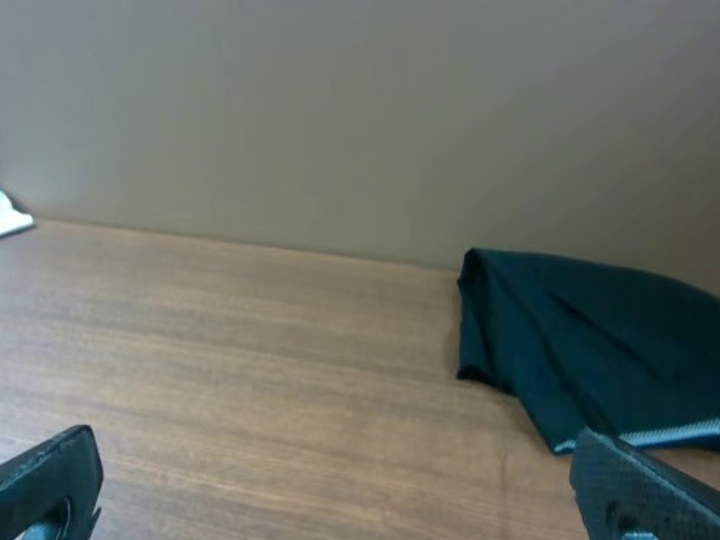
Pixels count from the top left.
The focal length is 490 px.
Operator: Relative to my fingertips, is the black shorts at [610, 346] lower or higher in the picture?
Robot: higher
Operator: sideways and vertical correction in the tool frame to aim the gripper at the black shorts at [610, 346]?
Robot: right by 22.3 cm, down by 16.1 cm
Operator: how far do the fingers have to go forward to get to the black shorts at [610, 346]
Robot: 28.4 cm
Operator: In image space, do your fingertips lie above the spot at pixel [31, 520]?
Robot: yes
